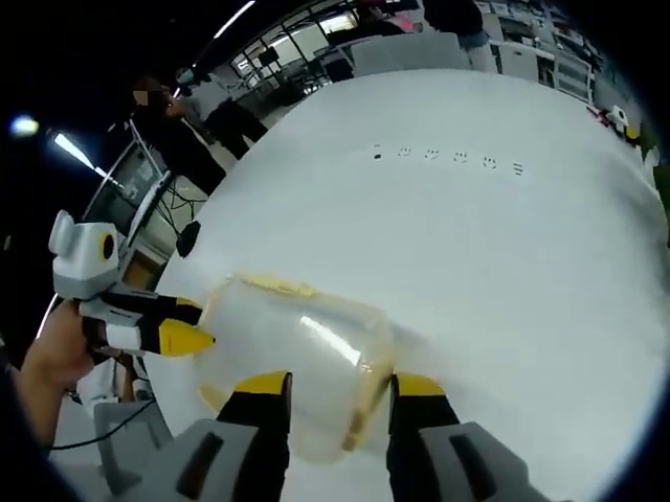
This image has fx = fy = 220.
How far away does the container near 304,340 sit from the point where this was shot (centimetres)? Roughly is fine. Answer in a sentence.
The container near 304,340 lies at roughly 21 cm from the camera.

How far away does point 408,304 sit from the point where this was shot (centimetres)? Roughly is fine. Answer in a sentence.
Point 408,304 lies at roughly 19 cm from the camera.

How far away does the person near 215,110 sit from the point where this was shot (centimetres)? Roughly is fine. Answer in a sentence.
The person near 215,110 lies at roughly 108 cm from the camera.

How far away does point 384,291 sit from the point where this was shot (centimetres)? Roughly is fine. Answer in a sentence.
Point 384,291 lies at roughly 20 cm from the camera.

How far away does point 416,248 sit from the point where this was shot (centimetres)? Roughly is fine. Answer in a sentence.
Point 416,248 lies at roughly 21 cm from the camera.

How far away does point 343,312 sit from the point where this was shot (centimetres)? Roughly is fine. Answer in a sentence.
Point 343,312 lies at roughly 21 cm from the camera.

